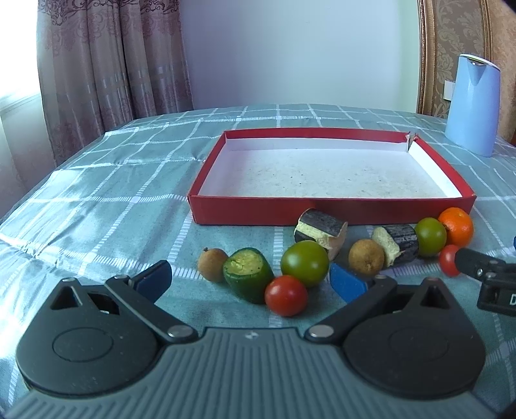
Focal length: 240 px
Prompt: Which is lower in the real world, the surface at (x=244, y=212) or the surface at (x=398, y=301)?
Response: The surface at (x=244, y=212)

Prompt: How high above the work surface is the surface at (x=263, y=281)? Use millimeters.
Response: Approximately 21 mm

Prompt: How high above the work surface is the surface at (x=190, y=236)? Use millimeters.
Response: Approximately 0 mm

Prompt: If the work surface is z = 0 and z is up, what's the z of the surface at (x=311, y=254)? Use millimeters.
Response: Approximately 26 mm

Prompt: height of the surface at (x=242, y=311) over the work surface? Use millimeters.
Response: Approximately 0 mm

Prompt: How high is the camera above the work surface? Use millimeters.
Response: Approximately 148 mm

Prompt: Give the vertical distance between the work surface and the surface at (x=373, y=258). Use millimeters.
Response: Approximately 20 mm

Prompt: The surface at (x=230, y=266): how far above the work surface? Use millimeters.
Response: Approximately 24 mm

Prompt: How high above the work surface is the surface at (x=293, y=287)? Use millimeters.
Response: Approximately 23 mm

